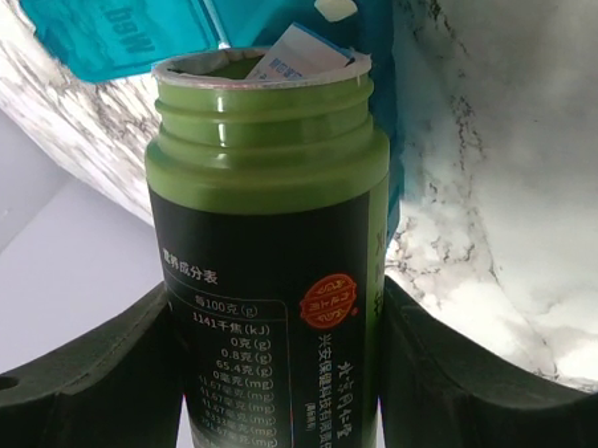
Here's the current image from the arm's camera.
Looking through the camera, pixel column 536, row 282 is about 18.4 cm away.
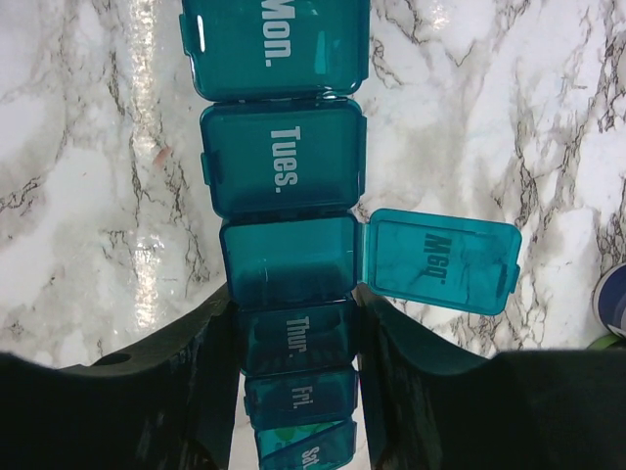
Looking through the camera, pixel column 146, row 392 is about 5.4 cm away.
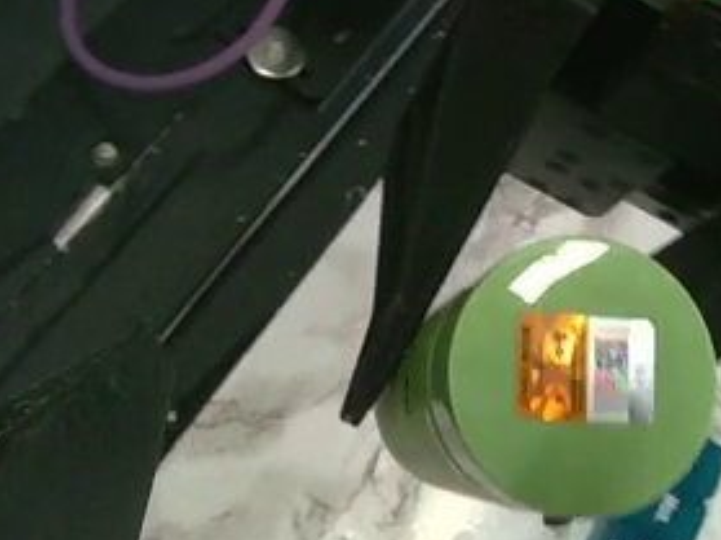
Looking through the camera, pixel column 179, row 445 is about 47.3 cm away.
